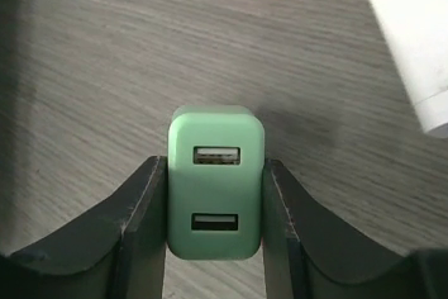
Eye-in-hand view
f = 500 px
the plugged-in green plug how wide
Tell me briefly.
That'd be about 24 millimeters.
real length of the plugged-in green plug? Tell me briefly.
41 millimeters, roughly.
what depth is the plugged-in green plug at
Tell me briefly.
Approximately 131 millimeters.
